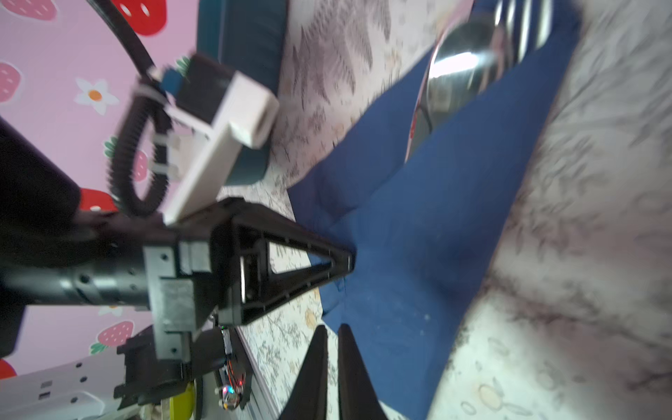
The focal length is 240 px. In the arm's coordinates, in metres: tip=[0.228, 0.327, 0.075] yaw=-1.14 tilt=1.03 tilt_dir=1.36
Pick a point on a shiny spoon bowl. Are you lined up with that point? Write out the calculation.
Shiny spoon bowl: pixel (457, 72)
Spot straight below the gripper: (414, 307)
Offset right in the image ≈ 0.028 m
Offset up in the image ≈ 0.111 m
Image right, in the arm's axes = (cos(yaw), sin(yaw)) = (cos(-1.14), sin(-1.14)) = (0.418, -0.909)
Image up, in the arm's axes = (-sin(yaw), cos(yaw)) = (0.909, 0.418)
Move = offset right × image right + offset up × image up = 0.028 × (0.418, -0.909) + 0.111 × (0.909, 0.418) = (0.113, 0.021) m
Goal = tip + move = (0.228, 0.327) + (0.113, 0.021) = (0.341, 0.348) m
Length of the move = √(0.113² + 0.021²) = 0.115 m
Lined up (within 0.02 m)? 0.115 ≥ 0.02, so no
